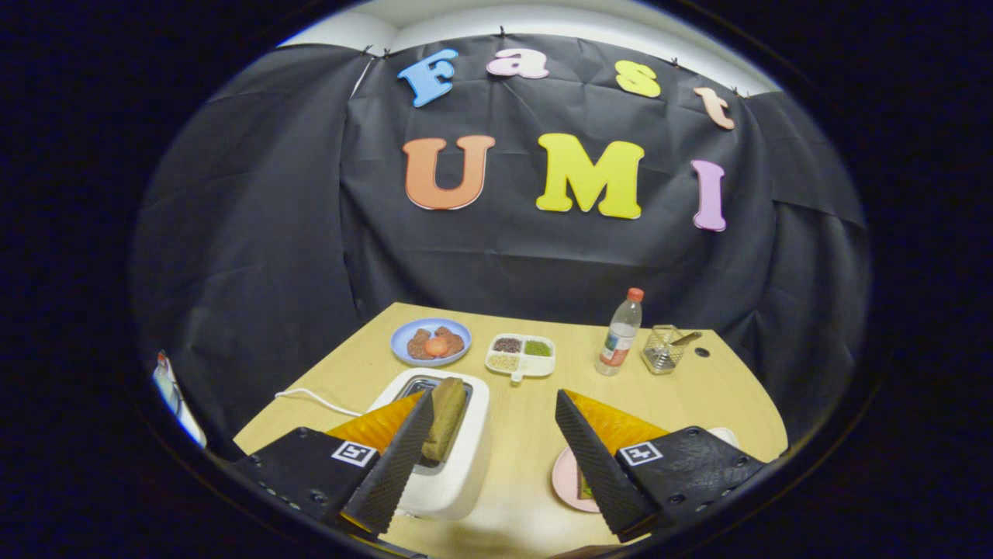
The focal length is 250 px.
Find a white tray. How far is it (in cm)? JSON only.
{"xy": [536, 366], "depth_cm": 53.0}
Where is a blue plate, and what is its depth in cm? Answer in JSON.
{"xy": [429, 323], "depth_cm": 66.3}
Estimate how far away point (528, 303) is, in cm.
88.0
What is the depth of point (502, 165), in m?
0.73
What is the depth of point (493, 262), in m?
0.84
